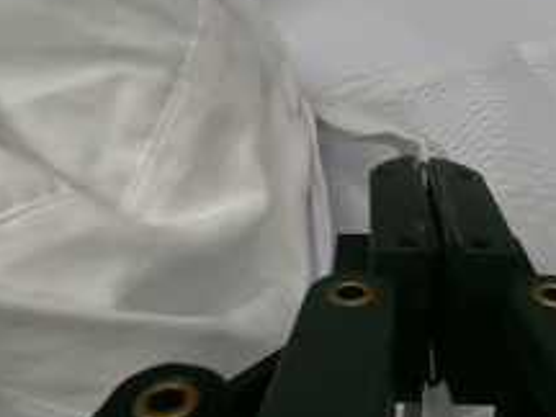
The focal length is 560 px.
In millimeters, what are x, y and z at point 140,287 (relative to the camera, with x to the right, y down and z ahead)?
(-32, 19, 141)

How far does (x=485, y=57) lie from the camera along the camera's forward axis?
0.257m

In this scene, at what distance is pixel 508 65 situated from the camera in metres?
0.250

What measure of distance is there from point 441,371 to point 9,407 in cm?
17.5

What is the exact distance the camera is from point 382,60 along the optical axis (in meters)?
0.283

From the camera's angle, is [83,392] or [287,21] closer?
[83,392]

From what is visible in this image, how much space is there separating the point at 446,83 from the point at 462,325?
7.76 inches

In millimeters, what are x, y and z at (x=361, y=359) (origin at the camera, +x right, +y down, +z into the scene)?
(9, 16, 61)

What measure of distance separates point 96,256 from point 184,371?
0.080 metres

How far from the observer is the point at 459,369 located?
0.257 ft

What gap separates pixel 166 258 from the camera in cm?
14.4

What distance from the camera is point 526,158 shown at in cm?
21.0

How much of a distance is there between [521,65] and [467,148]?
0.203 feet

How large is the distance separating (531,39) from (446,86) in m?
0.060

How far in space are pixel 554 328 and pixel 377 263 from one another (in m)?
0.026

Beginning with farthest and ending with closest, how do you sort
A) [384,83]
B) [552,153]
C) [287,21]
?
[287,21] > [384,83] > [552,153]

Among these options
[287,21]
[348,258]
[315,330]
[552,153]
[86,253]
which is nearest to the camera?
[315,330]

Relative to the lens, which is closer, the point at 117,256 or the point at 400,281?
the point at 400,281

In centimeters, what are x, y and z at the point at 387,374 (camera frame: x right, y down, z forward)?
(1.2, 1.7, 5.8)

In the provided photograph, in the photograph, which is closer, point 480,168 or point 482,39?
point 480,168

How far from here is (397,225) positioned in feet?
0.281

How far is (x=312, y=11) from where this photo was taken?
1.091ft

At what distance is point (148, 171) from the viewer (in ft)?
0.522
